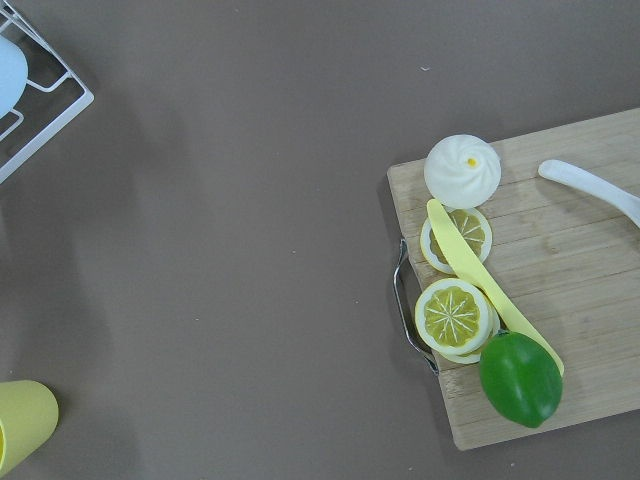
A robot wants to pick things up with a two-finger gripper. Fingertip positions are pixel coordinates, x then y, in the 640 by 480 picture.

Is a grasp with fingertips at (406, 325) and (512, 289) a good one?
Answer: Yes

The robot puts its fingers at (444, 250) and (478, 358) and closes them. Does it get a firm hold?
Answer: No

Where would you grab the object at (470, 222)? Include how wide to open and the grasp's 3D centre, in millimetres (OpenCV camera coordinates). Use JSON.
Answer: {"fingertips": [[406, 315], [515, 291]], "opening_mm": 90, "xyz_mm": [113, 49, 376]}

